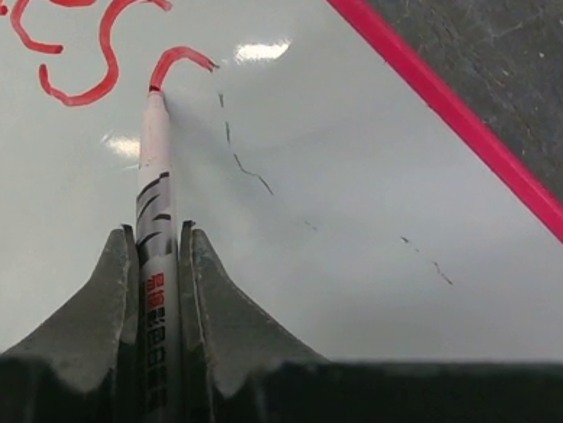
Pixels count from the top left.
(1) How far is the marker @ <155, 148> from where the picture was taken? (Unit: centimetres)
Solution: 16.1
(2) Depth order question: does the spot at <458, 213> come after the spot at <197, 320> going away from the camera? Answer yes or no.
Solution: yes
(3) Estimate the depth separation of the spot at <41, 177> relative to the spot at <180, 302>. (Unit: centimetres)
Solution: 10.8
